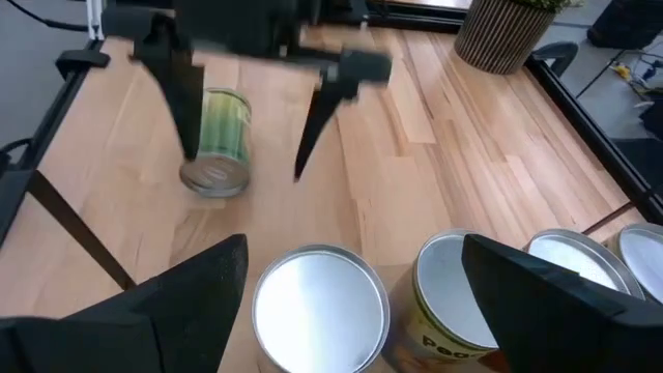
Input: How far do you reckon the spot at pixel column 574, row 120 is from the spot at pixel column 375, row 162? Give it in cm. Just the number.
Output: 36.0
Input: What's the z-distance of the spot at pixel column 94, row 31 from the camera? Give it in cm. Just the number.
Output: 49.6
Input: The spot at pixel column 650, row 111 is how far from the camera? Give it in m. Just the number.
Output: 2.079
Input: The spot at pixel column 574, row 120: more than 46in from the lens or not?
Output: No
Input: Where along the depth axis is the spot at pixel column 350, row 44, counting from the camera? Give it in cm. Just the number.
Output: 58.9
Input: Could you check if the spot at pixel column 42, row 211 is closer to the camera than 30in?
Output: Yes
